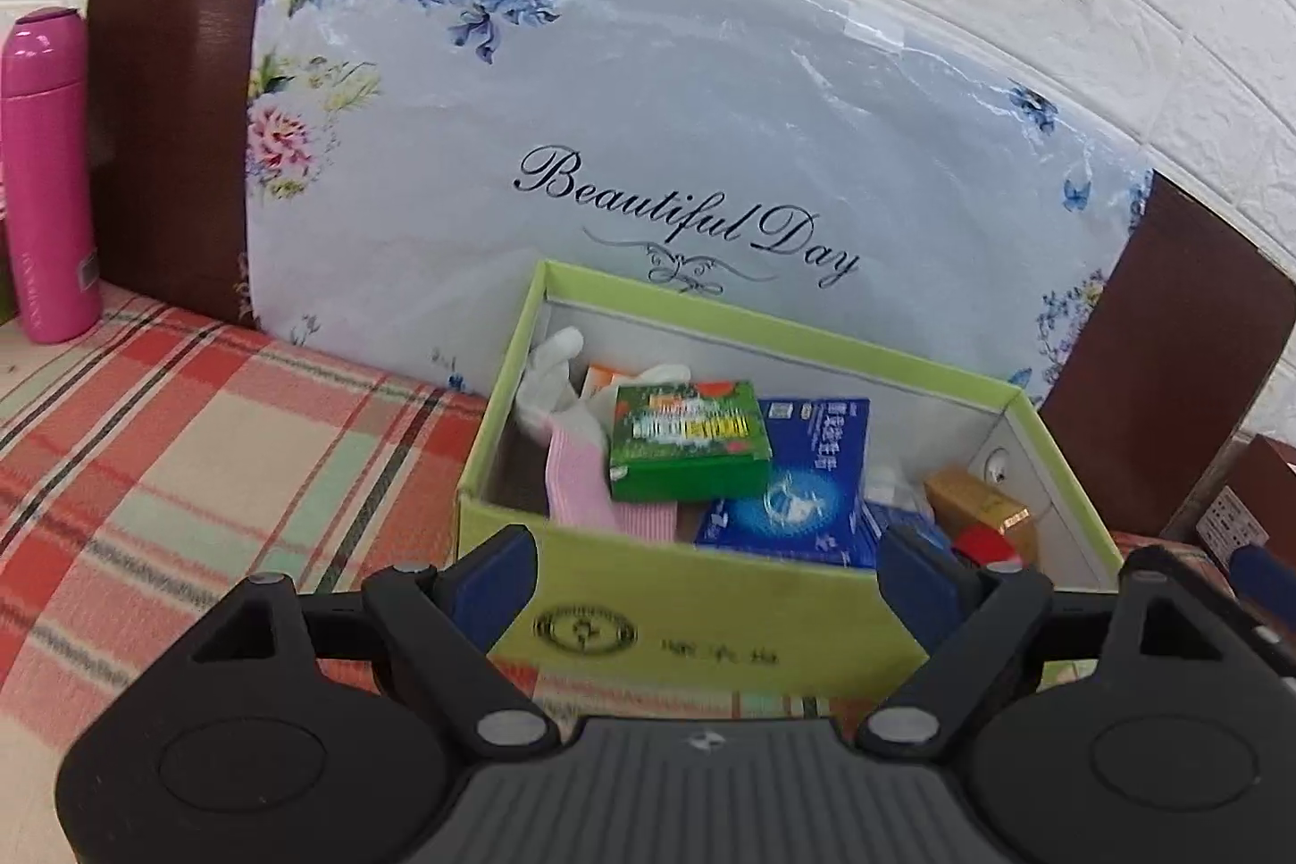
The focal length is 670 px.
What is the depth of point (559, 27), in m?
0.26
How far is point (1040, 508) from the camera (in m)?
0.32
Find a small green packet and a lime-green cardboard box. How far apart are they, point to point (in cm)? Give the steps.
Small green packet: pixel (681, 443), depth ≈ 25.4 cm
Lime-green cardboard box: pixel (622, 608), depth ≈ 20.9 cm
Offset in the image plane ≈ 5.4 cm
Depth offset = 25.4 - 20.9 = 4.5 cm
Total distance = √(offset in the image plane² + depth offset²) = √(5.4² + 4.5²) = 7.0 cm
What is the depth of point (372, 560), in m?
0.24
